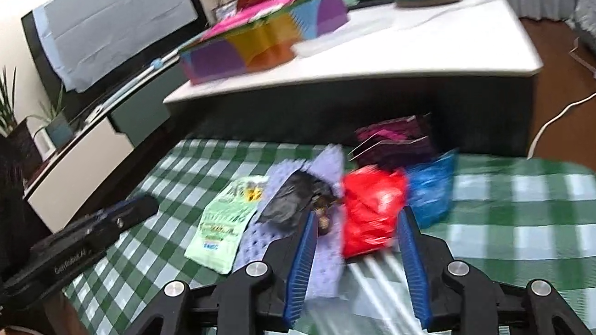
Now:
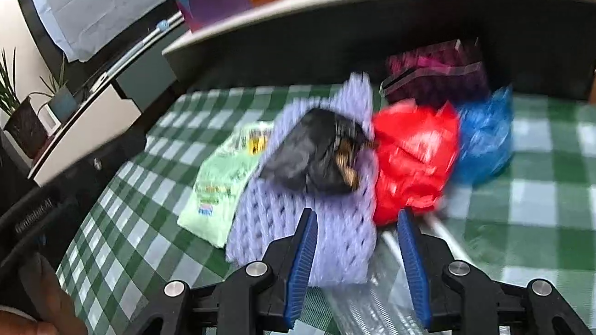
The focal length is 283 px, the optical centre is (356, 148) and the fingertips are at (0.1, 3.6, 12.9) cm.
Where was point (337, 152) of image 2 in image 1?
[315, 205]
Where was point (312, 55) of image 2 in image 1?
[297, 118]
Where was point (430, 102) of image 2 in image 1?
[389, 164]
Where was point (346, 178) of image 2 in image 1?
[322, 224]
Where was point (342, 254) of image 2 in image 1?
[318, 276]
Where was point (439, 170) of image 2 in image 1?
[389, 219]
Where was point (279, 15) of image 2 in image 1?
[270, 86]
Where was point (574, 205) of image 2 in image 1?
[502, 242]
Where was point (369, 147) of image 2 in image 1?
[339, 202]
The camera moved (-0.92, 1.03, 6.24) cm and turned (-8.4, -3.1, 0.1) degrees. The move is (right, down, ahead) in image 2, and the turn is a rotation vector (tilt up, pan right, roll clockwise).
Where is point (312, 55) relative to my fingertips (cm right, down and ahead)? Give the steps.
Same point in image 1: (297, 118)
Lens distortion: too large to triangulate
Depth by eye ≈ 27.2 cm
Right of the camera ≈ -4.4 cm
Down from the camera ≈ -9.4 cm
From the fingertips = (right, down, depth) − fingertips = (-4.4, -9.4, 27.2) − (0.1, 3.6, 12.9) = (-4.5, -13.0, 14.3) cm
Between the fingers? no
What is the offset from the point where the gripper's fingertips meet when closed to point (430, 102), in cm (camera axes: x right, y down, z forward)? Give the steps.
Same point in image 1: (389, 164)
Lens distortion: too large to triangulate
Depth by eye ≈ 19.8 cm
Right of the camera ≈ 5.4 cm
Down from the camera ≈ -3.4 cm
From the fingertips = (right, down, depth) − fingertips = (5.4, -3.4, 19.8) − (0.1, 3.6, 12.9) = (5.3, -7.0, 6.9) cm
Between the fingers? no
